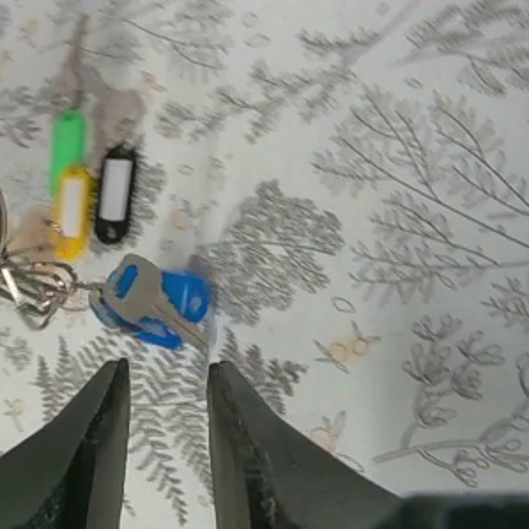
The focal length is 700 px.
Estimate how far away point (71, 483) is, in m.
0.081
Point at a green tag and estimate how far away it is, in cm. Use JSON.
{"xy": [69, 130], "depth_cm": 36.3}
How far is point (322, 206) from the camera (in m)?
0.268
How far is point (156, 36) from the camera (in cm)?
33.4
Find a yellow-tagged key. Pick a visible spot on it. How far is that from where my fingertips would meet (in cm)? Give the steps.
Where the fingertips would meet: at (169, 370), depth ≈ 14.9 cm
Yellow-tagged key: at (73, 188), depth ≈ 35.2 cm
Forward = object depth − fingertip depth = 35.2 − 14.9 = 20.3 cm
Right of the fingertips ≈ -5.0 cm
Down from the fingertips ≈ -6.7 cm
Total distance = √(forward² + right² + down²) = √(20.3² + (-5.0)² + (-6.7)²) = 22.0 cm
